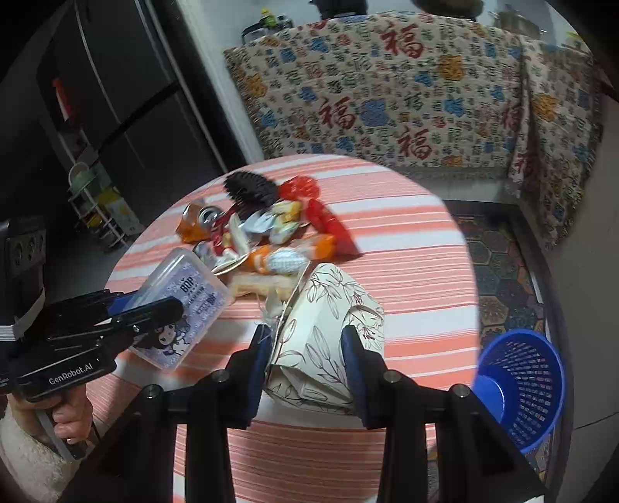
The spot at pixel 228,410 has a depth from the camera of 6.7 cm.
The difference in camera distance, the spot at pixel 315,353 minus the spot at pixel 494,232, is -66.1 cm.
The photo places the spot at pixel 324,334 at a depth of 12.2 cm.
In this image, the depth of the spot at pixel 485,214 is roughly 82.4 cm.
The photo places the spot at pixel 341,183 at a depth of 39.4 cm.
